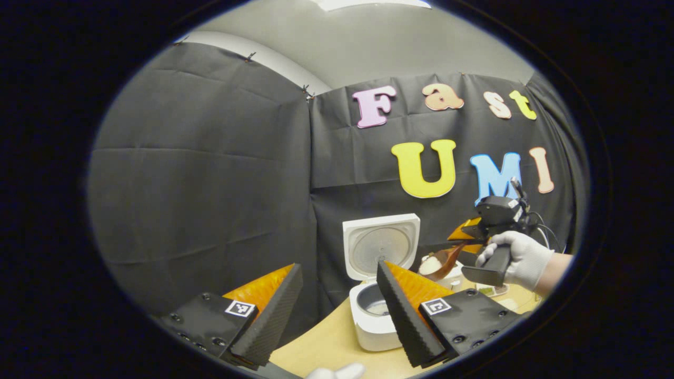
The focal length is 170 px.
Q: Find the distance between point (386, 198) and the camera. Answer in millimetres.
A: Close to 884 millimetres.
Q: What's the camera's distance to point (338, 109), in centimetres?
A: Roughly 104.0 centimetres.
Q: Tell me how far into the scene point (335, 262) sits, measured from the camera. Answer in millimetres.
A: Roughly 1032 millimetres.
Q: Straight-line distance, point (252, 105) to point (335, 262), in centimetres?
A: About 118.8 centimetres apart.
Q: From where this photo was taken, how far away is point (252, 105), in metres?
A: Estimated at 0.691 metres.
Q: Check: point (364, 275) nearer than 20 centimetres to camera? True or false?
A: False
